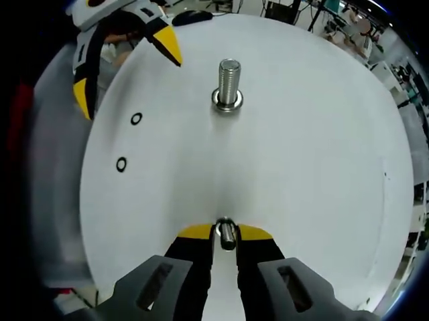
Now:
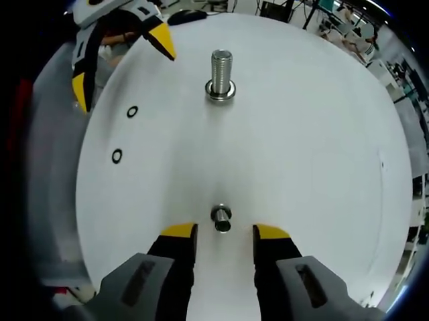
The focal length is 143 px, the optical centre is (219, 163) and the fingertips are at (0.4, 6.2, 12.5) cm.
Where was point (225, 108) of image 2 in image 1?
[232, 119]
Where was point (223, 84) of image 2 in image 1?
[230, 95]
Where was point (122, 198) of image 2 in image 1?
[127, 206]
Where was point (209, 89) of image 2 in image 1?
[215, 99]
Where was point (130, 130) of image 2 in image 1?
[134, 138]
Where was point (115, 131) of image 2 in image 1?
[119, 138]
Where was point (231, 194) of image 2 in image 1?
[235, 201]
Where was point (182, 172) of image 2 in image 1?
[187, 181]
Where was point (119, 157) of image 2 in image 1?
[123, 166]
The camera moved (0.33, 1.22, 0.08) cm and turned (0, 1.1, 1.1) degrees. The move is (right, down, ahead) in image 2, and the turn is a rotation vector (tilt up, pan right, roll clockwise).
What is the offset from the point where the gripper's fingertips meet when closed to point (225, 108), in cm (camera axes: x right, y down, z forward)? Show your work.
In image 1: (232, 119)
Lens distortion: too large to triangulate
Depth ≈ 15.9 cm
Right of the camera ≈ 0.7 cm
Down from the camera ≈ -6.5 cm
From the fingertips = (right, down, depth) − fingertips = (0.7, -6.5, 15.9) − (0.4, 6.2, 12.5) = (0.3, -12.7, 3.4) cm
Between the fingers? no
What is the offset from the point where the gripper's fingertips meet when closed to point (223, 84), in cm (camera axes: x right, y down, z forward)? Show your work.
In image 1: (230, 95)
Lens distortion: too large to triangulate
Depth ≈ 13.2 cm
Right of the camera ≈ 0.4 cm
Down from the camera ≈ -8.2 cm
From the fingertips = (right, down, depth) − fingertips = (0.4, -8.2, 13.2) − (0.4, 6.2, 12.5) = (0.0, -14.4, 0.7) cm
Between the fingers? no
